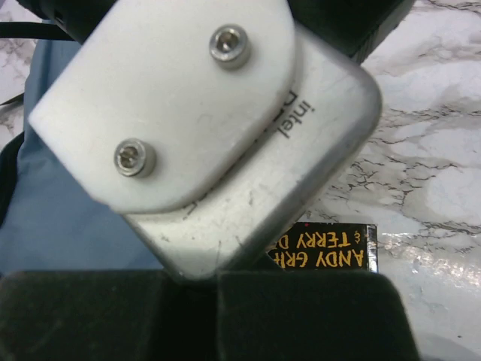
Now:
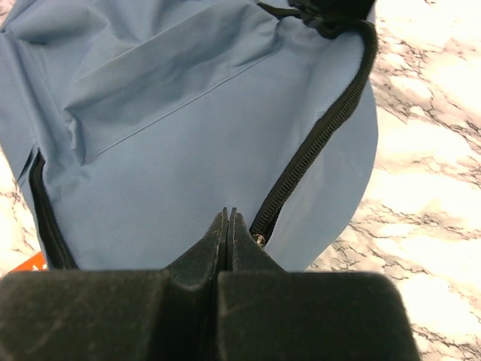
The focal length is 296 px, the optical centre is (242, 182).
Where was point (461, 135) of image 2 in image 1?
[473, 11]
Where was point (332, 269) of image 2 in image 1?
[350, 185]
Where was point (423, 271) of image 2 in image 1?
[451, 165]
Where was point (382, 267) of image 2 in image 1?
[404, 171]
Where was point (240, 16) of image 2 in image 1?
out of view
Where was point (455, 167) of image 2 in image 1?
[469, 47]
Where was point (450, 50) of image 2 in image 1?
out of view
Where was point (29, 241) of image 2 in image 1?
hidden
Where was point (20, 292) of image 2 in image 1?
on the gripper
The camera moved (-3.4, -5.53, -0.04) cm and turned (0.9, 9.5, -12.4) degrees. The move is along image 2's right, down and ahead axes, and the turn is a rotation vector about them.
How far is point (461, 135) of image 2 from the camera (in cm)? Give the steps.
In image 1: (473, 11)
Lens distortion: small
Corrected for the turn = (473, 11) rotated by (-0.9, -9.5, 12.4) degrees = (427, 78)
Shift in y = 78 - 135 = -57 px
Pixels from centre = 78 - 182 = -104 px
Depth = (focal length * move down - pixels from centre * move ahead) / shift = (296 * (-5.53) - (-104) * (-0.04)) / (-57) = (-1636.88 - 4.16) / (-57) = -1641.04 / (-57) = 28.8 cm
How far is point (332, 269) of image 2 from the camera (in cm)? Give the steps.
In image 1: (350, 185)
Lens distortion: small
Corrected for the turn = (350, 185) rotated by (-0.9, -9.5, 12.4) degrees = (294, 206)
Shift in y = 206 - 269 = -63 px
Pixels from centre = 206 - 182 = 24 px
Depth = (focal length * move down - pixels from centre * move ahead) / shift = (296 * (-5.53) - 24 * (-0.04)) / (-63) = (-1636.88 - (-0.96)) / (-63) = -1635.92 / (-63) = 26.0 cm
